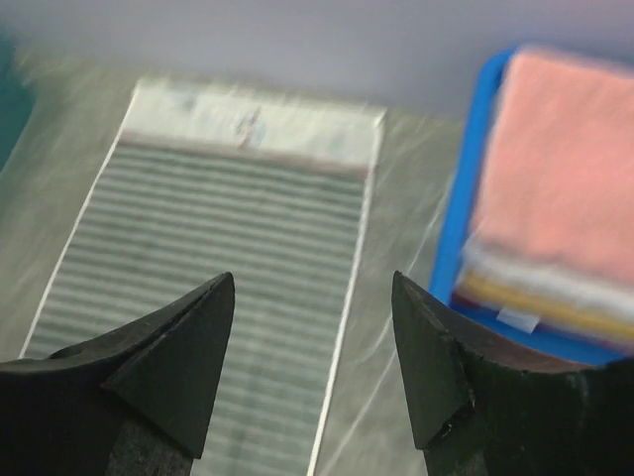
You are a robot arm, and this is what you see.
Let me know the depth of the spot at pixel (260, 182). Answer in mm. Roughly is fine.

488

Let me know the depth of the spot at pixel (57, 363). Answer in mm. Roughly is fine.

67

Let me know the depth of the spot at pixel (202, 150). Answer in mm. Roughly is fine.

507

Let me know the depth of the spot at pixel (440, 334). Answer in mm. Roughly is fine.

88

